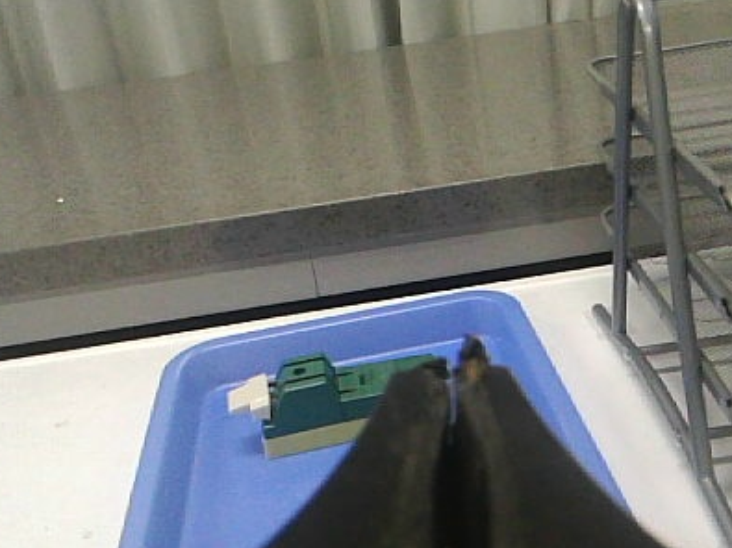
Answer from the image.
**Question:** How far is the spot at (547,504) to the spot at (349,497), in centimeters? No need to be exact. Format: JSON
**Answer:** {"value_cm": 2}

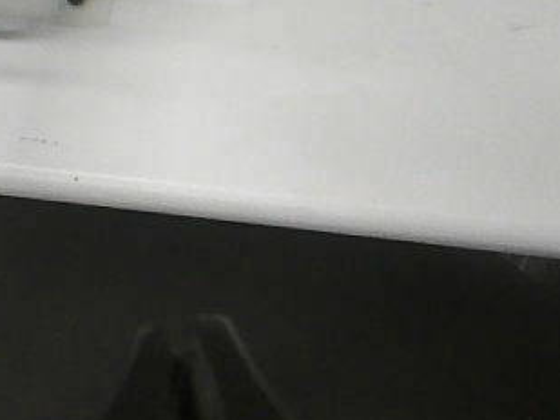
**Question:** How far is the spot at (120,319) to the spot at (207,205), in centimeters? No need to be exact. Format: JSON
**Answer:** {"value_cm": 78}

